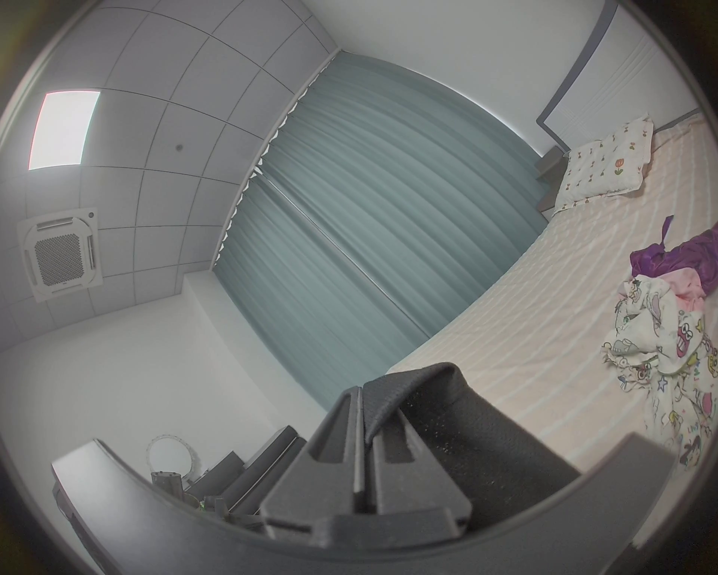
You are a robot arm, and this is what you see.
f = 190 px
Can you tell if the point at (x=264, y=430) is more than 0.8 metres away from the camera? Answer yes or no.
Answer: yes
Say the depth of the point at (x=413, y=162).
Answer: around 1.32 metres
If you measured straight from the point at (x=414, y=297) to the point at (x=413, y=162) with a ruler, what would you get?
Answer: around 1.08 metres
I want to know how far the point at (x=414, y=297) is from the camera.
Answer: around 1.54 metres
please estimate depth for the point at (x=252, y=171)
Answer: around 1.89 metres
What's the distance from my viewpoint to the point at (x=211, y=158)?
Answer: around 1.41 metres
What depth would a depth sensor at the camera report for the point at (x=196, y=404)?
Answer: around 1.56 metres
